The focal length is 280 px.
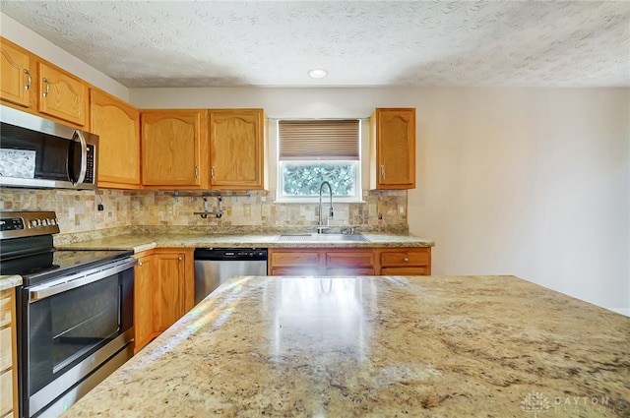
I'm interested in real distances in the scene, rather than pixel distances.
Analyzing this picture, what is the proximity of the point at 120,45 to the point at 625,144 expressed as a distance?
4920 millimetres

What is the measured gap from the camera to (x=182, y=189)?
107 inches

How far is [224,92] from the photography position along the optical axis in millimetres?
3033

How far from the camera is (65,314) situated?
154 cm

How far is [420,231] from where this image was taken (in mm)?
3057

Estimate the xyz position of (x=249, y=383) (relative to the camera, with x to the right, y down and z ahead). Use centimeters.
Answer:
(-12, 31, 50)

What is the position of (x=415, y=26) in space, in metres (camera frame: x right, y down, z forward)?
(0.69, -1.26, 1.95)

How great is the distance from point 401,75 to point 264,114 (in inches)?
53.9

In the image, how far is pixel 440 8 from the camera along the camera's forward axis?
1775 millimetres

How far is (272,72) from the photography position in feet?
8.70

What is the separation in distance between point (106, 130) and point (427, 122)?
298 centimetres

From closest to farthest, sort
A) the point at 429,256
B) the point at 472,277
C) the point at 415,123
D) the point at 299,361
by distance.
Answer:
the point at 299,361 → the point at 472,277 → the point at 429,256 → the point at 415,123

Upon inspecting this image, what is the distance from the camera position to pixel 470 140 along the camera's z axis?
3.04 meters

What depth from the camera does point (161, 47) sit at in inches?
87.7

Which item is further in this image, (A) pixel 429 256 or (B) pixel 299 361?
(A) pixel 429 256

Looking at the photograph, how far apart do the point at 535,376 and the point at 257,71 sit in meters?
2.80

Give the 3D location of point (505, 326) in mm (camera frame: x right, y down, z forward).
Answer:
(494, 304, 738)

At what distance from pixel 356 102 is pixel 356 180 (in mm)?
830

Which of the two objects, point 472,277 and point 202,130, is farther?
point 202,130

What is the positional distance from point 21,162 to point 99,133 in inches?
28.5

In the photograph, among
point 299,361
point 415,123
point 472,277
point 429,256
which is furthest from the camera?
point 415,123

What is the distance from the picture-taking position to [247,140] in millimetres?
2701
